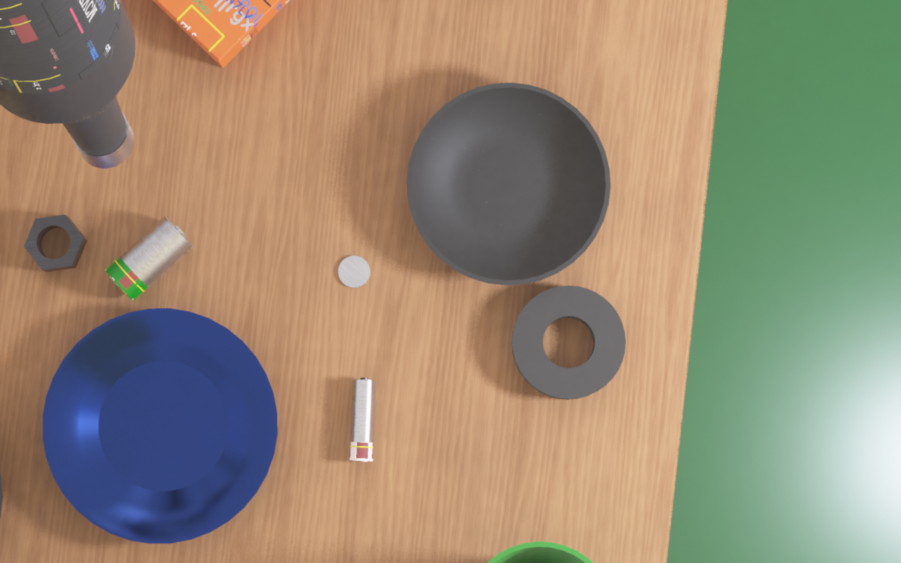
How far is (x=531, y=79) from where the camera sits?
1485 mm

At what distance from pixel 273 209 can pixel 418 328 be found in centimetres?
11.7

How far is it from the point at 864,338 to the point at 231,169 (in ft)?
2.644

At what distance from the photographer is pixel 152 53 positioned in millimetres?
1486

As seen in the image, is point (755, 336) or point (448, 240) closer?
point (448, 240)

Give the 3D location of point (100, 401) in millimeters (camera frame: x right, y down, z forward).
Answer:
(-216, 74, 1465)

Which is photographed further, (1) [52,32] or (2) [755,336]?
(2) [755,336]

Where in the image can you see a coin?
[354,271]

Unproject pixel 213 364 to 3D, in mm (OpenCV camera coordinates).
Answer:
(-146, 51, 1462)

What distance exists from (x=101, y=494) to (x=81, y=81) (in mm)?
419

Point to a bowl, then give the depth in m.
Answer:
(508, 184), 1.476 m

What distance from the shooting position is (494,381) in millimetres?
1471

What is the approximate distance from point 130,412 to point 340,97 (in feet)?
0.772

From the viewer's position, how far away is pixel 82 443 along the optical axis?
4.783 feet

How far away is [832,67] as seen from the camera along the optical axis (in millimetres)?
2117

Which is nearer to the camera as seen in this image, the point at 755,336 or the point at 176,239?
the point at 176,239

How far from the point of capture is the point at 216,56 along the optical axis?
1.459 metres

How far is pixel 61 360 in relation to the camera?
57.93 inches

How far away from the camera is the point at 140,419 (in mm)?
1465
